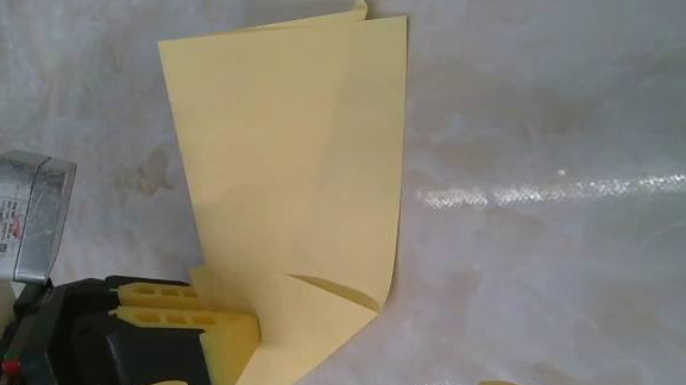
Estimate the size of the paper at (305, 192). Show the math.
Actual size ≈ 14.3 cm
Opposite edges: (281, 22), (329, 354)
Size in the image = √((329 - 281)² + (354 - 22)²) = 335 px
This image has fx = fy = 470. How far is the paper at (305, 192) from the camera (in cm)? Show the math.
Depth = focal length × actual size / size in the image = 470 × 14.3 / 335 = 20.1 cm
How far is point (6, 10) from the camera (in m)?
0.434
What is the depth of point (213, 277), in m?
0.230
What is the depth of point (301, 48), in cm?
19.1
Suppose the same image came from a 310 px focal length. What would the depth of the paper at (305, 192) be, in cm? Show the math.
Depth = focal length × actual size / size in the image = 310 × 14.3 / 335 = 13.2 cm
